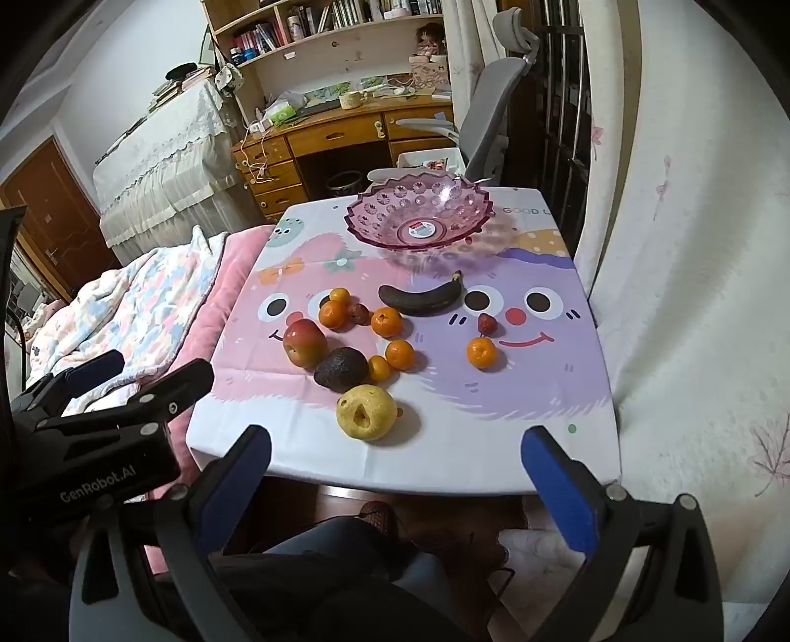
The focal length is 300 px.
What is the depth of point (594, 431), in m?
0.318
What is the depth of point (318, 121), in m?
1.113
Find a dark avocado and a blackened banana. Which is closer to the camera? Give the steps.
Dark avocado: at (344, 369), depth: about 37.8 cm
Blackened banana: at (415, 304), depth: about 44.7 cm
Depths: 37.8 < 44.7
Answer: dark avocado
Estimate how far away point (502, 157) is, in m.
0.781
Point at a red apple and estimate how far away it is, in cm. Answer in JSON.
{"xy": [302, 340], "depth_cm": 40.7}
